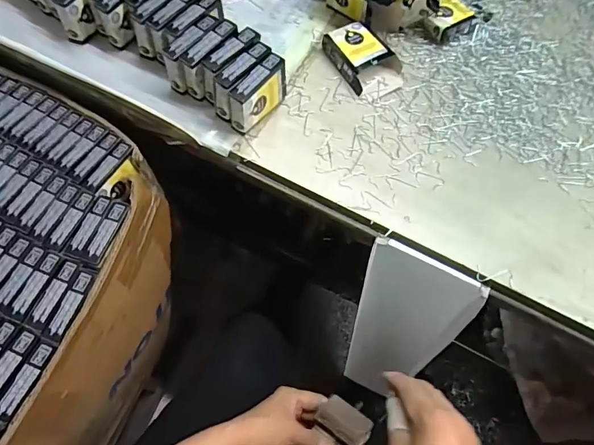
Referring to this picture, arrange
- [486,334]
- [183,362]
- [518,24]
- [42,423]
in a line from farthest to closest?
1. [183,362]
2. [486,334]
3. [518,24]
4. [42,423]

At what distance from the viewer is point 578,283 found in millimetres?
403

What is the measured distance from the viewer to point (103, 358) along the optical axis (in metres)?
0.50

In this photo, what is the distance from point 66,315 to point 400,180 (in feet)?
1.16

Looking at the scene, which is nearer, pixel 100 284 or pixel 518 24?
pixel 100 284

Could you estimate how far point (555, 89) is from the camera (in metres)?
0.51

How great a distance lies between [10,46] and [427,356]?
0.58 metres

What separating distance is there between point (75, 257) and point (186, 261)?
68.2 centimetres

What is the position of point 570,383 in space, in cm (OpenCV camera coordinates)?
(52.2, 30.8, 80.4)

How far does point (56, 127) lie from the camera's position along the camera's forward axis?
0.49 metres

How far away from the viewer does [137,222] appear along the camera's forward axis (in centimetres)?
46.1

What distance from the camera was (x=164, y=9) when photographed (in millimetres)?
460

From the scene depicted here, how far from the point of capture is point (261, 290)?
1.16 m

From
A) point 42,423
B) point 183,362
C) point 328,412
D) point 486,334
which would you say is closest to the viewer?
point 42,423

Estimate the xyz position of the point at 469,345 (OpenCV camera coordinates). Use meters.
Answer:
(0.405, 0.288, 0.989)

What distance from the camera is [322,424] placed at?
18.47 inches

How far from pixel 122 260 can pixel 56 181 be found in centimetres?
11.2

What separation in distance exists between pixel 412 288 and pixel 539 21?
397mm

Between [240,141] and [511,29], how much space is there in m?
0.38

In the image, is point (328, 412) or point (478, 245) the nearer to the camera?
point (478, 245)

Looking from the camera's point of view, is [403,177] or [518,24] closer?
[403,177]

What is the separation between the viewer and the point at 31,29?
0.52 metres

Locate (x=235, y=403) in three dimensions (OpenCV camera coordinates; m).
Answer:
(-0.083, 0.247, 0.574)
